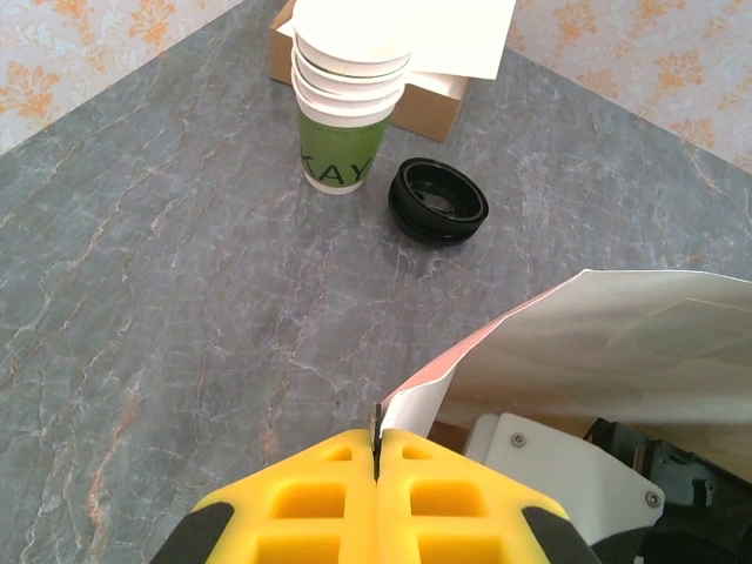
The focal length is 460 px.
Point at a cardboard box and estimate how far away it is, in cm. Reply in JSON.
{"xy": [427, 111], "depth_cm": 46.7}
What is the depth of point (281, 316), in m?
0.37
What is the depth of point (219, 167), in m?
0.43
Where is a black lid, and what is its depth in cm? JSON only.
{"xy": [435, 212], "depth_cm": 38.4}
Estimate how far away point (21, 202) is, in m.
0.39
